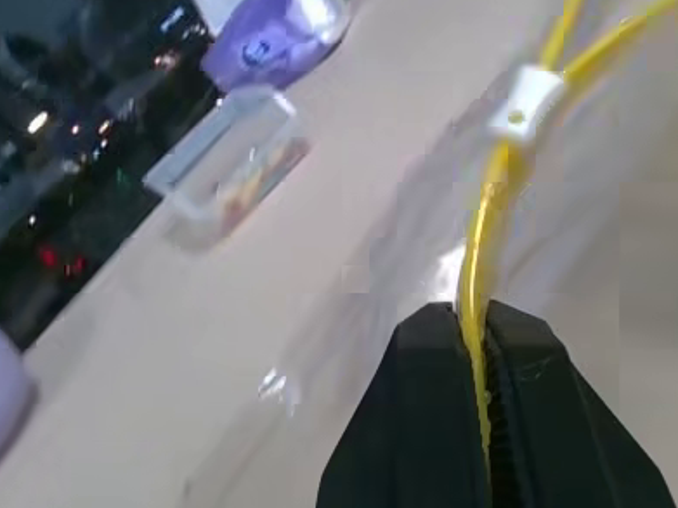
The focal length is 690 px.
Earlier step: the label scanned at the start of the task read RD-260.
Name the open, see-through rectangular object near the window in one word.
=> Container
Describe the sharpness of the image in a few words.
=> Blurry and low in detail
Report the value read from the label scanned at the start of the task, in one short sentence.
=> The scanned label read RD-260.
If you measured from the camera, would the spot at pixel 221,462 or the spot at pixel 436,312 be closer?
=> spot at pixel 436,312
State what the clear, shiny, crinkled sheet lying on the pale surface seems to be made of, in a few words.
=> Thin transparent plastic
